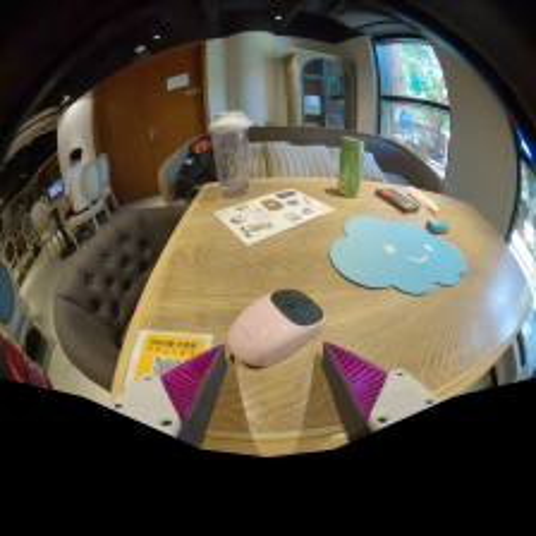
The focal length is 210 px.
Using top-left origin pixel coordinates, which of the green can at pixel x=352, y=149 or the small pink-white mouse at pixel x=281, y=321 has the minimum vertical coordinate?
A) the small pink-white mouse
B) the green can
B

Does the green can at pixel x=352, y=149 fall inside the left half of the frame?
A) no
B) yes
A

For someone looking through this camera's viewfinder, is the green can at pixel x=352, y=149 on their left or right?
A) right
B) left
A

